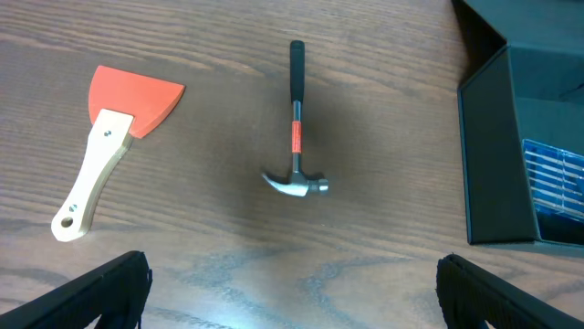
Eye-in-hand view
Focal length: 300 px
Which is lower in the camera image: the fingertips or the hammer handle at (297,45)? In the camera image, the fingertips appear lower than the hammer handle at (297,45).
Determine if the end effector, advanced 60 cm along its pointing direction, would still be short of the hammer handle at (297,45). nope
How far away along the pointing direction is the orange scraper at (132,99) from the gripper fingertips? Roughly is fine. Roughly 24 cm.
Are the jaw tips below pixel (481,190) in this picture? Yep.
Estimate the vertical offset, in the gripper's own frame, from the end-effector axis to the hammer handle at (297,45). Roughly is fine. For the arm to point straight at the hammer handle at (297,45), its up/down shift in the tool frame is 5 cm up.
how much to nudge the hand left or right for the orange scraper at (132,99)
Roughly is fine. Roughly 17 cm to the left for the orange scraper at (132,99).
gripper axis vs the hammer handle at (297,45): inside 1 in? nope
